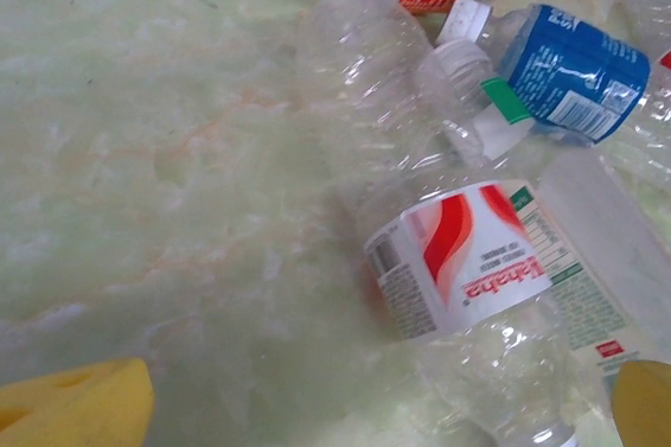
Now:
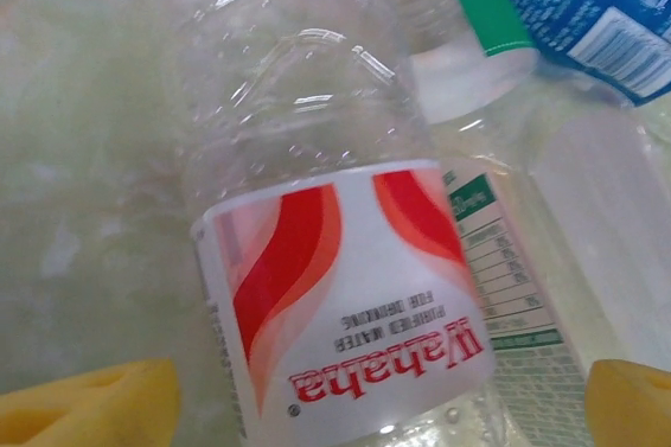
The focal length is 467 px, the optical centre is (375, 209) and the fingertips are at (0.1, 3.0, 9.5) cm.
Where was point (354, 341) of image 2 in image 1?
[488, 266]
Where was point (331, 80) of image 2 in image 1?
[447, 143]
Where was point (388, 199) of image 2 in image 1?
[488, 199]
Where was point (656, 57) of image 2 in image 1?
[599, 116]
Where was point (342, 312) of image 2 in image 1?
[480, 252]
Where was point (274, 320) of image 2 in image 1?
[448, 261]
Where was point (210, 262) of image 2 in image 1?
[402, 241]
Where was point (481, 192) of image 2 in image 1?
[524, 196]
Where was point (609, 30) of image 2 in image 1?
[570, 103]
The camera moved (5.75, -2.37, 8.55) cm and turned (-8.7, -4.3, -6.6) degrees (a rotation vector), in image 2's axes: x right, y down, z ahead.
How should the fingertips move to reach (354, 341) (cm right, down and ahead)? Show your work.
Same point in image 1: (488, 266)
Lens distortion: small
Without the rotation = (488, 266) rotated by (8.7, 4.3, 6.6) degrees = (521, 210)
Parallax in x = 521 − 354 = 167 px
Pixels from centre = 521 − 375 = 146 px
Depth = (focal length × move right − pixels from centre × move ahead) / parallax = (467 × 5.75 − 146 × 8.55) / 167 = (2685.25 − 1248.3) / 167 = 1436.95 / 167 = 8.6 cm
Right of the camera = (x − centre x) × depth / focal length = (354 − 375) × 8.6 / 467 = -0.4 cm
Down from the camera = (y − centre y) × depth / focal length = (341 − 209) × 8.6 / 467 = 2.4 cm
Offset = (right, down, depth) − fingertips = (-0.4, 2.4, 8.6) − (0.1, 3.0, 9.5) = (-0.5, -0.6, -0.9) cm
Between the fingers? yes
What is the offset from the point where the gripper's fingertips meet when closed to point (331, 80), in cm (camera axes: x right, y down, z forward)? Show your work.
Same point in image 1: (447, 143)
Lens distortion: small
Without the rotation = (447, 143) rotated by (8.7, 4.3, 6.6) degrees = (498, 78)
Parallax in x = 498 − 331 = 167 px
Pixels from centre = 498 − 375 = 123 px
Depth = (focal length × move right − pixels from centre × move ahead) / parallax = (467 × 5.75 − 123 × 8.55) / 167 = (2685.25 − 1051.65) / 167 = 1633.6 / 167 = 9.8 cm
Right of the camera = (x − centre x) × depth / focal length = (331 − 375) × 9.8 / 467 = -0.9 cm
Down from the camera = (y − centre y) × depth / focal length = (80 − 209) × 9.8 / 467 = -2.7 cm
Offset = (right, down, depth) − fingertips = (-0.9, -2.7, 9.8) − (0.1, 3.0, 9.5) = (-1.0, -5.7, 0.3) cm
Between the fingers? no
